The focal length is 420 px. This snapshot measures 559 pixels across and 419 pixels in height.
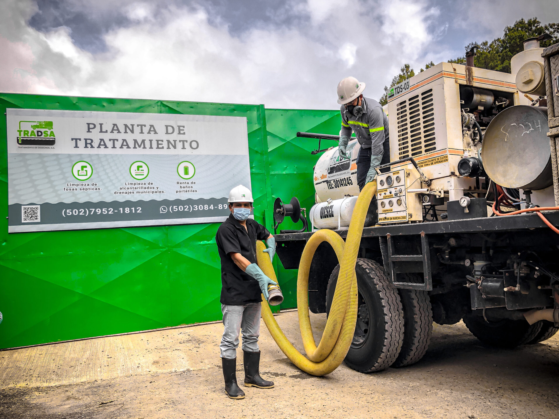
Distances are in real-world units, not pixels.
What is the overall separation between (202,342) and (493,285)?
165 inches

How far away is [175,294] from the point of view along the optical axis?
23.1 feet

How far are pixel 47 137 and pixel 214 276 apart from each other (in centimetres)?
346

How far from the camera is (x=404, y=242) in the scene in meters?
4.20

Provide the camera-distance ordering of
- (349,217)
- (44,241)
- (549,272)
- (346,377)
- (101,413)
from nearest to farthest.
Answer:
(549,272), (101,413), (346,377), (349,217), (44,241)

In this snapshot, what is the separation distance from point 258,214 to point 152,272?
2118 mm

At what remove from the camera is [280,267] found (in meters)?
7.78

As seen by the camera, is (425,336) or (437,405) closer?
(437,405)

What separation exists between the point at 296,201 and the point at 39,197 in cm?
404

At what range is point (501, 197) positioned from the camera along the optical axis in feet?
11.8

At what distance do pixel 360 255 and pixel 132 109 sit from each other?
458 cm

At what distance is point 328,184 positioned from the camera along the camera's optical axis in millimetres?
6570

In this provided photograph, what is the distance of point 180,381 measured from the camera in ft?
14.9

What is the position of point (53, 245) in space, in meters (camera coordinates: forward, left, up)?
(6.45, 3.47, -0.55)

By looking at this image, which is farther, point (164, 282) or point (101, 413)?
point (164, 282)

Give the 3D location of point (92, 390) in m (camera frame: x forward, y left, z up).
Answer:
(4.38, 1.95, -1.89)

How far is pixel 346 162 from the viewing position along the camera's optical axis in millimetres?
6141

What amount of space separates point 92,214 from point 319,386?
177 inches

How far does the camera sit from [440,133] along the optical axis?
419cm

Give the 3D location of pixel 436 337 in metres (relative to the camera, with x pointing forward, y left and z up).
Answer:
(5.96, -2.23, -1.83)

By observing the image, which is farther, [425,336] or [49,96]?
[49,96]

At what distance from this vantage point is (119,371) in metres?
5.04

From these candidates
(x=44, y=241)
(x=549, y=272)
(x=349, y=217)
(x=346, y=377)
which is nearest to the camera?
(x=549, y=272)
